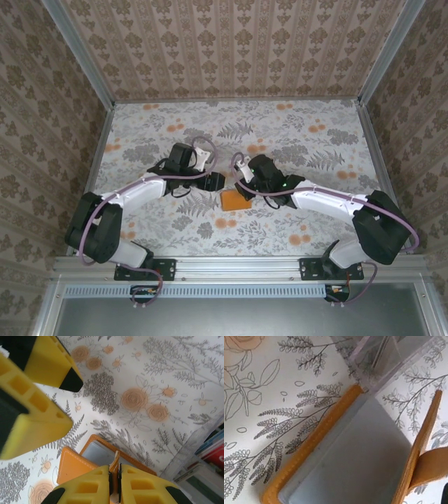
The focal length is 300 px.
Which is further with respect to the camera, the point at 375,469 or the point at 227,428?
the point at 375,469

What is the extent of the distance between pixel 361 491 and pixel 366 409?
5.4 centimetres

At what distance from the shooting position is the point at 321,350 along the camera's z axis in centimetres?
20.7

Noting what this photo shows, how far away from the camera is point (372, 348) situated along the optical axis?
0.21 m

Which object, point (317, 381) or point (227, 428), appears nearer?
point (227, 428)

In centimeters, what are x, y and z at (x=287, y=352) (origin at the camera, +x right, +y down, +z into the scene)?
(-3.2, -4.4, 19.3)

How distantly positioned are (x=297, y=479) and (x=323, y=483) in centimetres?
1.6

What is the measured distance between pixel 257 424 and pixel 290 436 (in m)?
0.02

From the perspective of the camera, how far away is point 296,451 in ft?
0.62

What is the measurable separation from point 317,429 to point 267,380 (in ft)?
0.14

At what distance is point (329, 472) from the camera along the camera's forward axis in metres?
0.18

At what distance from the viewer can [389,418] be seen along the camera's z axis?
0.22 meters

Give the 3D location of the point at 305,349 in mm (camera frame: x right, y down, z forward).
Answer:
(-21, -47, 200)

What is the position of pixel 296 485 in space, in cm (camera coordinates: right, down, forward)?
(-2.2, 3.6, 17.2)

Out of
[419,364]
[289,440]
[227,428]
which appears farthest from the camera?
[419,364]

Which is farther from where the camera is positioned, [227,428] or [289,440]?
[289,440]

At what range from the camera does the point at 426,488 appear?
9.81 inches

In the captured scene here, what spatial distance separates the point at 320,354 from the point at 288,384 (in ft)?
0.11

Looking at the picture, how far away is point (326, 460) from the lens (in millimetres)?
182

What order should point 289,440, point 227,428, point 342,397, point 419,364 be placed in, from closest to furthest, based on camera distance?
point 227,428
point 289,440
point 342,397
point 419,364

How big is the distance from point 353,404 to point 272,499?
8.3cm

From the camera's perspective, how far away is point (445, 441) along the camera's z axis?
0.27 metres

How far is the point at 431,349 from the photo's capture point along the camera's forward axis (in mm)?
272
